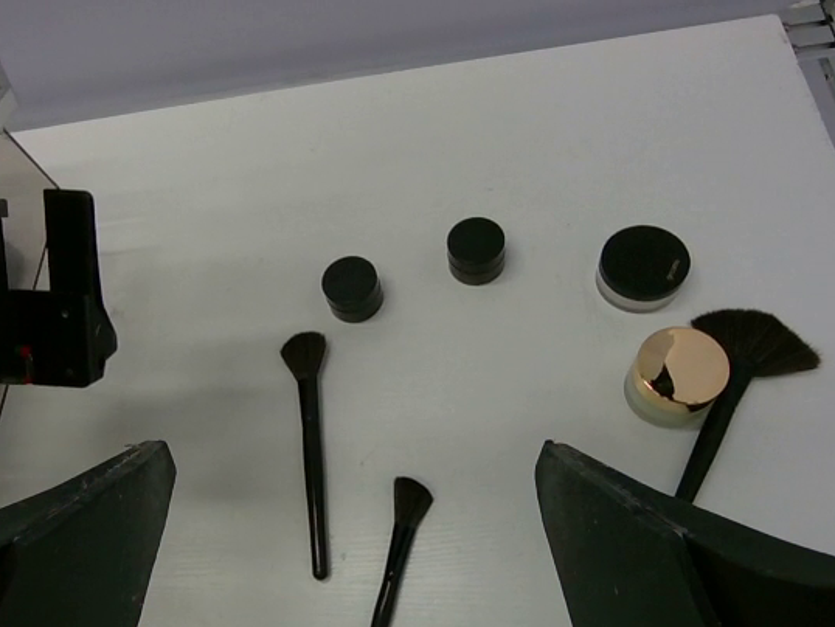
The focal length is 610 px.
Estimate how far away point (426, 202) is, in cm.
53.7
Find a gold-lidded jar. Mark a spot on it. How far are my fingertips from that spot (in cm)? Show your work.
Where the fingertips would meet: at (350, 455), depth: about 14.9 cm
Gold-lidded jar: at (682, 368), depth: about 38.8 cm
Forward = object depth - fingertip depth = 38.8 - 14.9 = 23.9 cm
Right of the fingertips: about 21.2 cm
Down from the fingertips: about -2.2 cm
Total distance = sqrt(forward^2 + right^2 + down^2) = sqrt(23.9^2 + 21.2^2 + (-2.2)^2) = 32.0 cm
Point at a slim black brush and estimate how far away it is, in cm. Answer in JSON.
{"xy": [304, 349], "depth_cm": 48.9}
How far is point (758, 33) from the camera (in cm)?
54.6
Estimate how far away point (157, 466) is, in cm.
14.1
